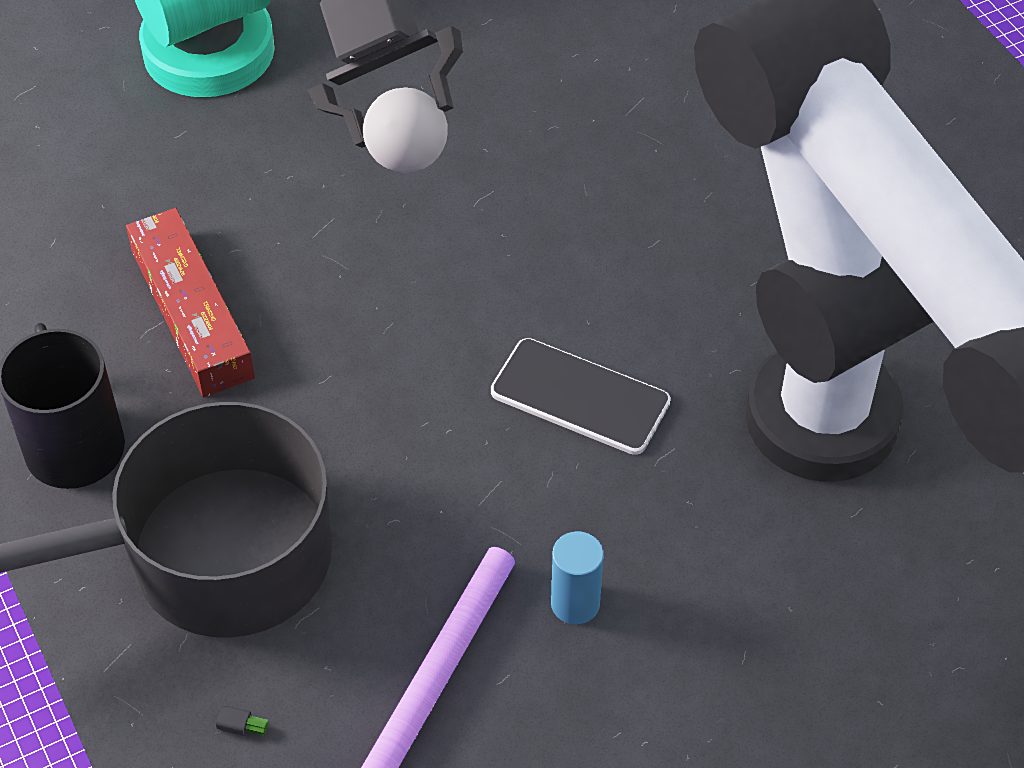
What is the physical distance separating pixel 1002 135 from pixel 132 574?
938 millimetres

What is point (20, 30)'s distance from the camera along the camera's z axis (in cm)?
203.2

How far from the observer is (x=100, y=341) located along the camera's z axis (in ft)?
5.883

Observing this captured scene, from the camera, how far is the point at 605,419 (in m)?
1.732

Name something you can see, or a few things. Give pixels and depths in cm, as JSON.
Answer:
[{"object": "pot", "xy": [212, 520], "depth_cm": 167.5}, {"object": "box", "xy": [190, 302], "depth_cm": 176.9}]

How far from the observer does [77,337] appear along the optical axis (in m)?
1.660

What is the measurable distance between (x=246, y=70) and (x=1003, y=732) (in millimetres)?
960

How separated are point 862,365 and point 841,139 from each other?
23.3 cm

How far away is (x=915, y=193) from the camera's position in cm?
143.8

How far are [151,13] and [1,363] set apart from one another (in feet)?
1.473

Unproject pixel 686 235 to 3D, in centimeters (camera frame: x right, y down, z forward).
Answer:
(16.4, -13.9, 186.9)

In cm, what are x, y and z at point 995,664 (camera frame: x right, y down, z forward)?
(38.8, 22.5, 159.8)

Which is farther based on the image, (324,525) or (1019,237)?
(1019,237)

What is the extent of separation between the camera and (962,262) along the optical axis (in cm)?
142.4

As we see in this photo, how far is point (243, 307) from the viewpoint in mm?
1817

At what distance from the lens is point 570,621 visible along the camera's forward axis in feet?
5.304

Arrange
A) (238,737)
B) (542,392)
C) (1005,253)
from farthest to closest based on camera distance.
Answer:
(542,392)
(238,737)
(1005,253)

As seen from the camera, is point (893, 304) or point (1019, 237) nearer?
point (893, 304)
